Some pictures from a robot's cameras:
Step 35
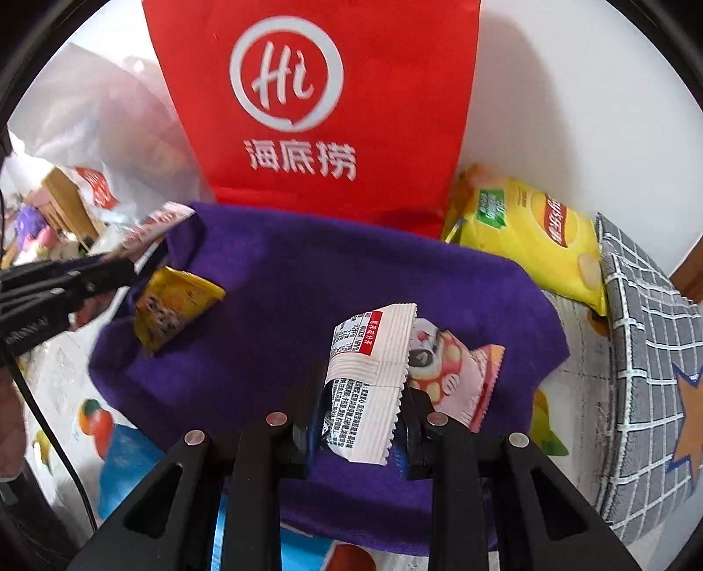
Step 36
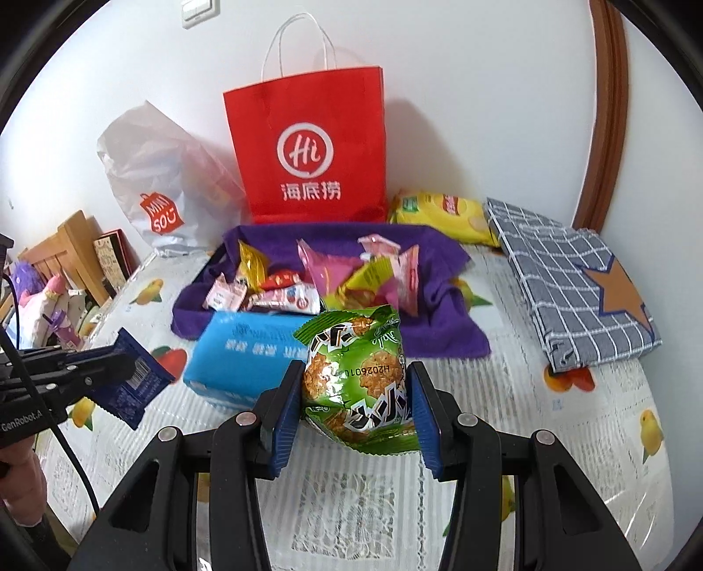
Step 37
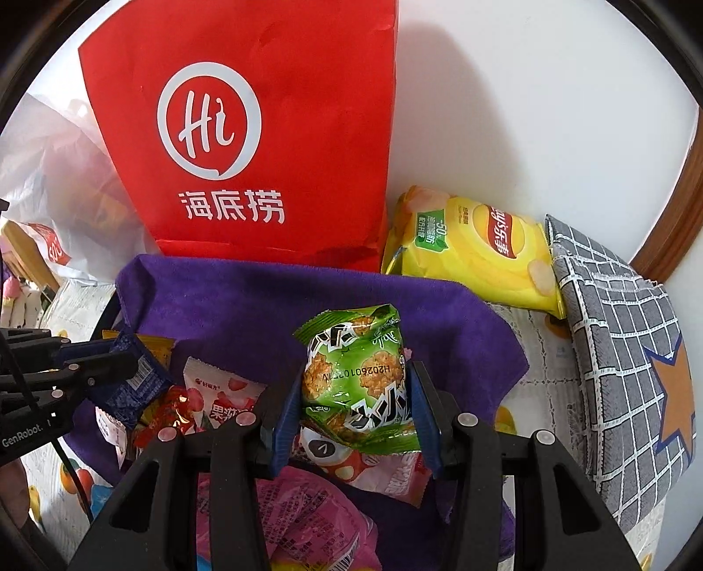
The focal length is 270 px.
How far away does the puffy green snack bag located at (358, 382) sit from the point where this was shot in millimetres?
about 96 millimetres
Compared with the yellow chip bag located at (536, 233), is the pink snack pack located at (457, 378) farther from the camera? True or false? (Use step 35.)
false
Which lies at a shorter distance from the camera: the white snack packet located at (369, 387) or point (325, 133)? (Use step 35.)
the white snack packet located at (369, 387)
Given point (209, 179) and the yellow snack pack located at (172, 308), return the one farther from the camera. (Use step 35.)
point (209, 179)
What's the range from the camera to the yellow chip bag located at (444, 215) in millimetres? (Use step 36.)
about 410 millimetres
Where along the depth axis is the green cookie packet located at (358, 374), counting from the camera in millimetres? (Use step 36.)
about 97 millimetres
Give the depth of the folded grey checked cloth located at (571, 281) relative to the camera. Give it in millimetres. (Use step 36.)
about 313 millimetres
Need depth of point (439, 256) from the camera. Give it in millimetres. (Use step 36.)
about 346 millimetres
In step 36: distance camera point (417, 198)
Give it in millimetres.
about 430 millimetres
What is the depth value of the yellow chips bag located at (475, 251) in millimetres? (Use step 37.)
about 212 millimetres
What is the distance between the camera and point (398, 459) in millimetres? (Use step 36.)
about 198 millimetres
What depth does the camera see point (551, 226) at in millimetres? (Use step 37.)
about 258 millimetres
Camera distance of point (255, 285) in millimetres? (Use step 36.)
about 322 millimetres
